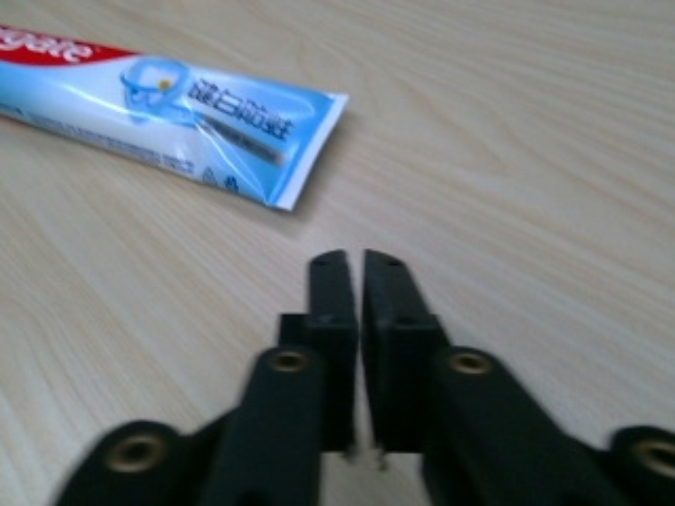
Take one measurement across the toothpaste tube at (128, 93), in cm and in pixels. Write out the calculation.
Actual span ≈ 4.1 cm
Edge pixels: (116, 151), (137, 54)
Span in the image = sqrt((137 - 116)^2 + (151 - 54)^2) = 99 px
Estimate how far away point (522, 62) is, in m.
0.202
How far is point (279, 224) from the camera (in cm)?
16.8
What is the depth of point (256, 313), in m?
0.149
